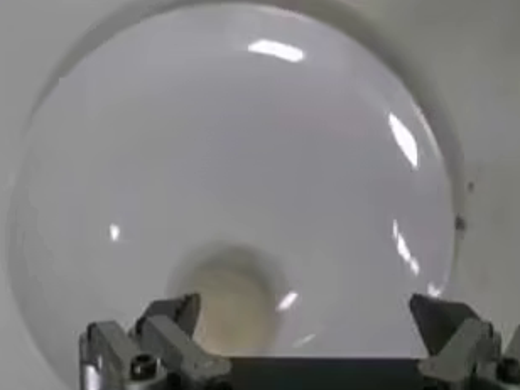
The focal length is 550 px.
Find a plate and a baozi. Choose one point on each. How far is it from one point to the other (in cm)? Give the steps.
Plate: pixel (243, 134), depth ~ 40.2 cm
Baozi: pixel (228, 306), depth ~ 39.5 cm
Difference in the image plane ~ 12.4 cm
Depth difference = 40.2 - 39.5 = 0.7 cm
Total distance = sqrt(difference in the image plane**2 + depth difference**2) = sqrt(12.4**2 + 0.7**2) = 12.4 cm
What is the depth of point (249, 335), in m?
0.397
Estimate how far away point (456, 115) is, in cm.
42.5
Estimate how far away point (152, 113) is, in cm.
39.1
